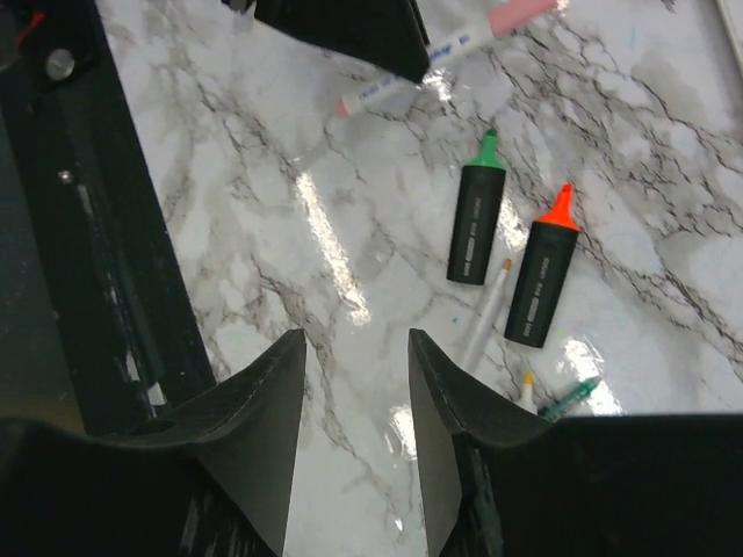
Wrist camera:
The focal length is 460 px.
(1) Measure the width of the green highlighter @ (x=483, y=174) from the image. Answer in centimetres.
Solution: 2.5 cm
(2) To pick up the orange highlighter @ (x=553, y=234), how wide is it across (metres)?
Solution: 0.026 m
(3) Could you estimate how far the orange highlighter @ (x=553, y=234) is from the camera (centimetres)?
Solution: 26.5 cm
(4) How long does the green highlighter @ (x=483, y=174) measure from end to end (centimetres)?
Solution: 9.9 cm
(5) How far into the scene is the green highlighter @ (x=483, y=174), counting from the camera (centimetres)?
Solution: 27.9 cm
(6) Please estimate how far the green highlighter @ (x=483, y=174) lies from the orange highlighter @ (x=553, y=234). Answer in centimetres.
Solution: 5.5 cm
